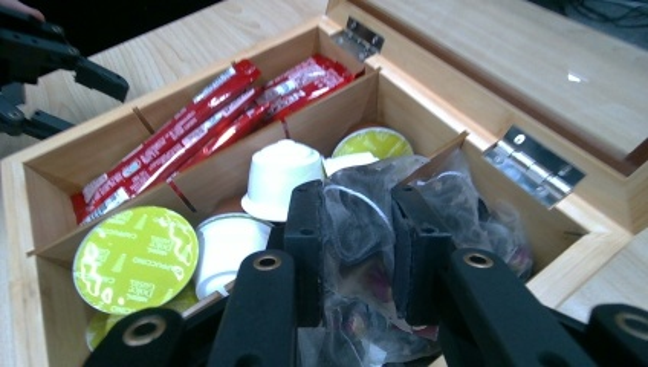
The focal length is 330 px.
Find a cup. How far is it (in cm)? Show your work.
Location: (286, 164)
Endpoints: (270, 221), (296, 143)
Span in the image = sqrt((296 - 270)^2 + (221 - 143)^2) = 82 px
Actual span: about 4.4 cm
Distance from the camera = focal length * actual span / span in the image = 330 * 4.4 / 82 = 17.7 cm
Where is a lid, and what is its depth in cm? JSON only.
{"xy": [567, 72], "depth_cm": 29.3}
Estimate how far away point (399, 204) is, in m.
0.088
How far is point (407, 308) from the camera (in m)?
0.080
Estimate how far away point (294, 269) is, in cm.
6.8
